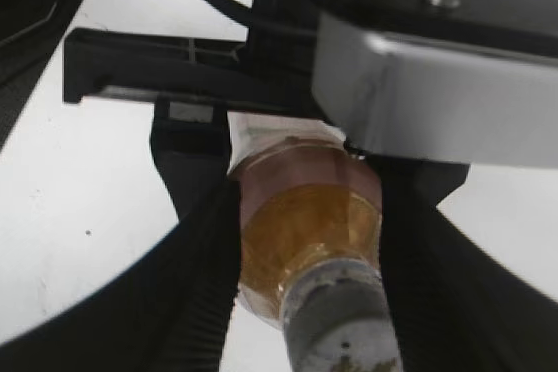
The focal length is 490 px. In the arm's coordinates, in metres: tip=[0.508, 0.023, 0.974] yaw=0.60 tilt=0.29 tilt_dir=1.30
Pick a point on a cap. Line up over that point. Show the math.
Cap: pixel (342, 337)
Where the gripper would land: (291, 176)
Offset right in the image ≈ 0.001 m
Offset up in the image ≈ -0.018 m
Image right, in the arm's axes = (cos(yaw), sin(yaw)) = (cos(0.60), sin(0.60)) = (0.825, 0.565)
Image up, in the arm's axes = (-sin(yaw), cos(yaw)) = (-0.565, 0.825)
Move = offset right · image right + offset up · image up = 0.001 · (0.825, 0.565) + (-0.018) · (-0.565, 0.825) = (0.011, -0.014) m
Target = tip + move = (0.508, 0.023) + (0.011, -0.014) = (0.519, 0.009) m
Length of the move = √(0.011² + (-0.014)²) = 0.018 m
Lined up before moving (within 0.02 m)? 0.018 < 0.02, so yes
